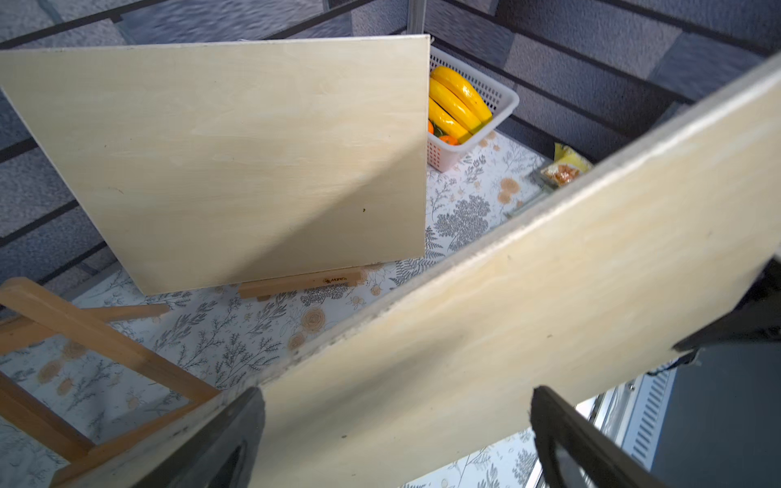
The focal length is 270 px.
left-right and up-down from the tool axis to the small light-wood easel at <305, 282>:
left by 14.4cm / down by 16.6cm
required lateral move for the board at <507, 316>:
right
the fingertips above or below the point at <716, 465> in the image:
above
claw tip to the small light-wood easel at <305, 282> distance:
37.6cm
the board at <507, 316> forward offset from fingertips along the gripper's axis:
4.3cm
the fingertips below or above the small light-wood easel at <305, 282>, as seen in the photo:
below
